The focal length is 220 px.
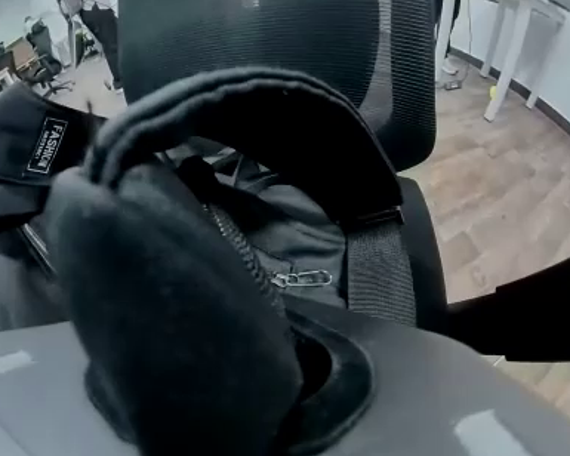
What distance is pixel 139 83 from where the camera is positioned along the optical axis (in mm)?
246

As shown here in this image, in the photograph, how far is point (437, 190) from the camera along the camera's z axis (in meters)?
0.82

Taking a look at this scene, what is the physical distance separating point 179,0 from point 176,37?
5.2 centimetres

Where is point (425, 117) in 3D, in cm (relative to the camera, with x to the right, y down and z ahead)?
(16.7, -11.4, 22.4)

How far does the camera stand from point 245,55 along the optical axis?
0.21 meters

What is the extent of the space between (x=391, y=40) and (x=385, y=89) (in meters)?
0.05

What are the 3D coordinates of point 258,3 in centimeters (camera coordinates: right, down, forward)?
(-1.6, -24.8, 17.2)

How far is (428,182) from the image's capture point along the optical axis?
83.7cm

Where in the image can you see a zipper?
[250, 268]

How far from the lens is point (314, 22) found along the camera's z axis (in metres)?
0.18

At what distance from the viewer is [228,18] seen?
0.18 meters

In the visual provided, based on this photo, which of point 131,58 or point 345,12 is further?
point 131,58

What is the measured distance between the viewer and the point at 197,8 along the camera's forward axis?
0.18 meters

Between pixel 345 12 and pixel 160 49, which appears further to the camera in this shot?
pixel 160 49

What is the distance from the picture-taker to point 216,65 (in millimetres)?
223

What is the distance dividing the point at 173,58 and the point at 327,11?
8.32 inches

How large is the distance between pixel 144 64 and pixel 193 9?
4.52 inches
